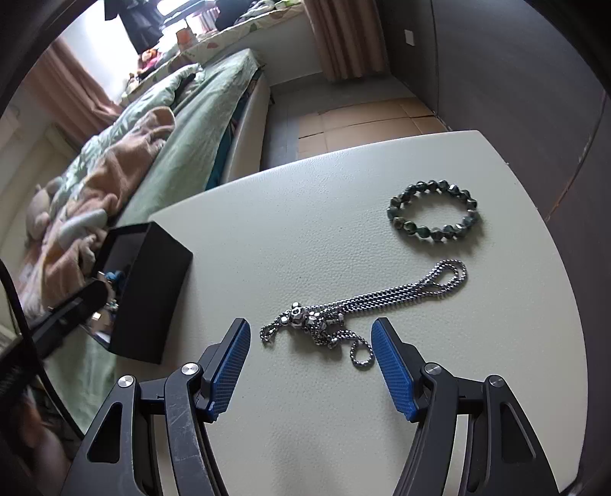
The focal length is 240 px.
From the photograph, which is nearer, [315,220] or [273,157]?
[315,220]

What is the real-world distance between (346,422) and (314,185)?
19.1 cm

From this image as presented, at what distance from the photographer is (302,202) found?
0.663 feet

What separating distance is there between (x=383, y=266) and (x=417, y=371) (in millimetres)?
92

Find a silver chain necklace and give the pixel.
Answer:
(363, 305)

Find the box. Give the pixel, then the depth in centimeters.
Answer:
(153, 290), 16.7 centimeters

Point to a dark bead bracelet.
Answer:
(434, 214)

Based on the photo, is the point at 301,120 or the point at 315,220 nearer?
the point at 315,220

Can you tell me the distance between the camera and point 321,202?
19.6cm

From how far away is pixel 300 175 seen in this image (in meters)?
0.219

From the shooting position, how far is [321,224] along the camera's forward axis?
7.33 inches

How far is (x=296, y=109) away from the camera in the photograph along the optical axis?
117.0 centimetres

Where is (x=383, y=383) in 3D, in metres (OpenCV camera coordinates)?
(0.044, 0.072, 0.123)

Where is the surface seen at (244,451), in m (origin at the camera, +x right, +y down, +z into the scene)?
(-0.045, 0.132, 0.120)

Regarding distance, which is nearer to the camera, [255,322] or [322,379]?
[322,379]

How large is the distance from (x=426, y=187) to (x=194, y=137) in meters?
0.488

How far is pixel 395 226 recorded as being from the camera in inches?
6.33

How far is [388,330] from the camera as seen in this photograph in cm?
10.2

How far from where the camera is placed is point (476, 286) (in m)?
0.127

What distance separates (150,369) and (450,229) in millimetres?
280

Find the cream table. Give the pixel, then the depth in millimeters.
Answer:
(306,214), 195 millimeters
